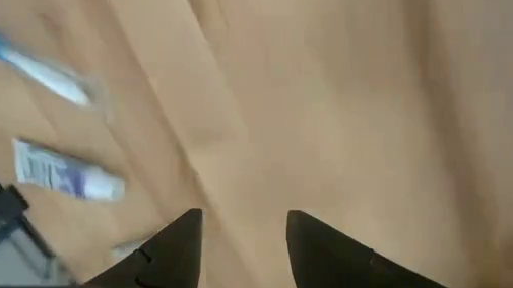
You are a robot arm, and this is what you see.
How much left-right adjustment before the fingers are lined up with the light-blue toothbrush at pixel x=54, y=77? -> 114 millimetres left
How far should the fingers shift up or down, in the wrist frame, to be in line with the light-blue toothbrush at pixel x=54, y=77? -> 35 millimetres up
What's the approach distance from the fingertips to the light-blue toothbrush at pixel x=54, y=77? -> 115 millimetres
